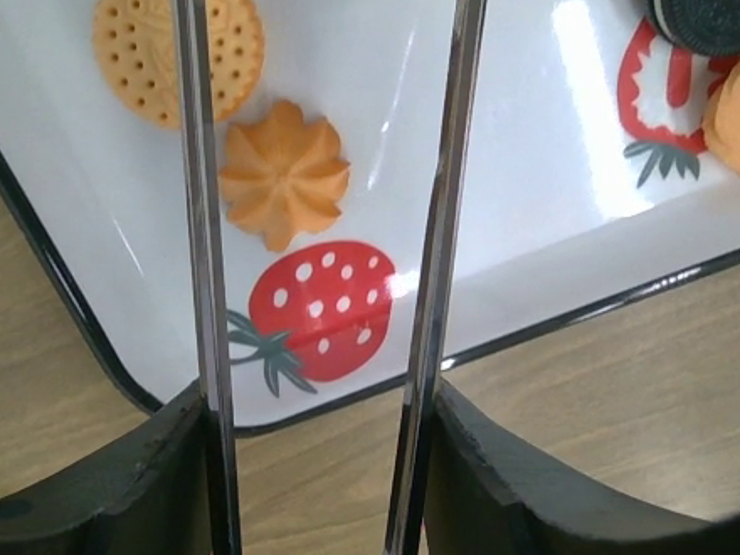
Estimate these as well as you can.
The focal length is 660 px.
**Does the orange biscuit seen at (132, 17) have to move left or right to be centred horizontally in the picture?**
right

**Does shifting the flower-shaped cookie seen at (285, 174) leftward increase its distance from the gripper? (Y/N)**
Y

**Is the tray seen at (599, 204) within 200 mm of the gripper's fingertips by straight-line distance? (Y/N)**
Y

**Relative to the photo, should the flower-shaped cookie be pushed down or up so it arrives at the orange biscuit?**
up

